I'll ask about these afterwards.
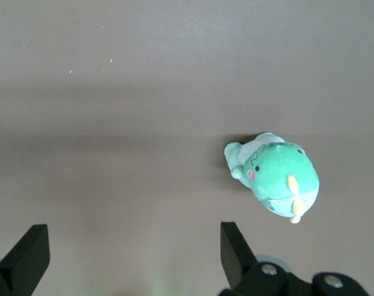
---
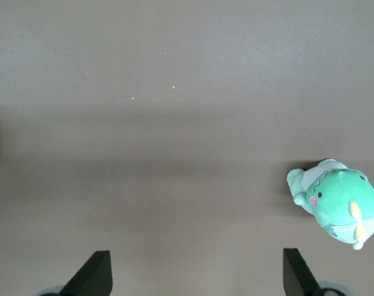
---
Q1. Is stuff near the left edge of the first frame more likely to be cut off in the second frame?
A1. no

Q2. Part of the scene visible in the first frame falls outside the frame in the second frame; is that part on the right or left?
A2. right

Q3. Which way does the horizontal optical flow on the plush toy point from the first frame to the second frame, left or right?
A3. right

